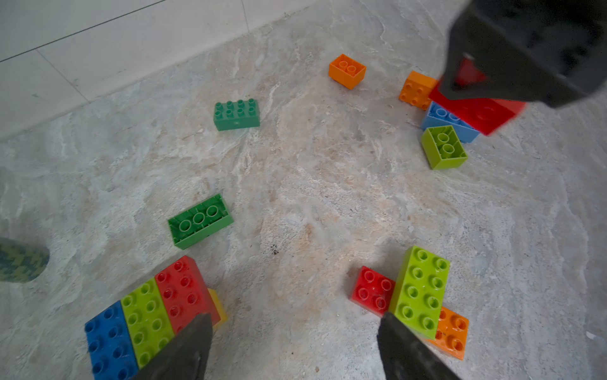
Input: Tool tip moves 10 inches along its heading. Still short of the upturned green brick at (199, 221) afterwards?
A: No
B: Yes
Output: A
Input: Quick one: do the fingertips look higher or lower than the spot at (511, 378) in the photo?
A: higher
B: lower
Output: A
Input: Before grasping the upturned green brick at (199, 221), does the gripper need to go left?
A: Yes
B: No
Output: A
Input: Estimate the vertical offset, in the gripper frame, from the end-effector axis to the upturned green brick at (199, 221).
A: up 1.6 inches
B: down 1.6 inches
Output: B
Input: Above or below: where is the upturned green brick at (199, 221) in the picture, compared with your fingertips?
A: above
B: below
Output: A
